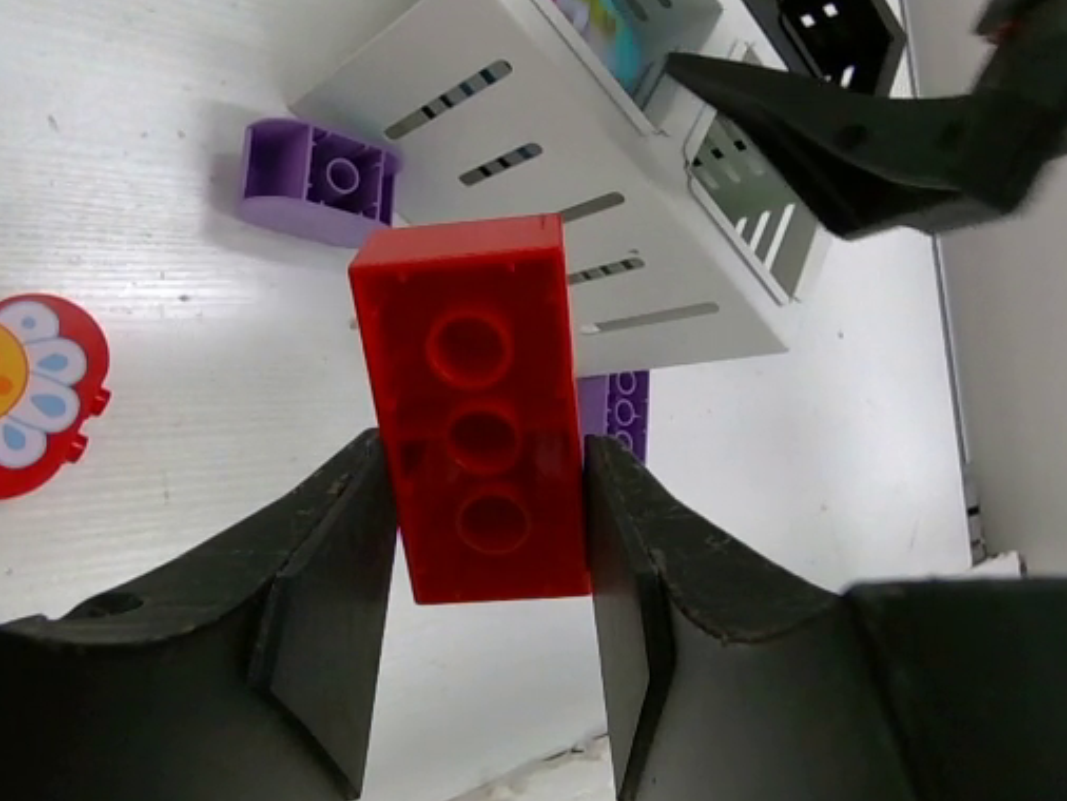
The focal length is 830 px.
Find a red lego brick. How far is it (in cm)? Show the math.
Position in the image: (469, 401)
Edge pixels: (377, 422), (579, 403)
Span in pixels = sqrt((579 - 377)^2 + (422 - 403)^2) = 203 px
True span ≈ 3.3 cm
Depth = focal length * true span / span in pixels = 830 * 3.3 / 203 = 13.5 cm
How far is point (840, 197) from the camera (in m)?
0.249
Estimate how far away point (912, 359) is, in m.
0.668
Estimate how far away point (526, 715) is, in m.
0.383
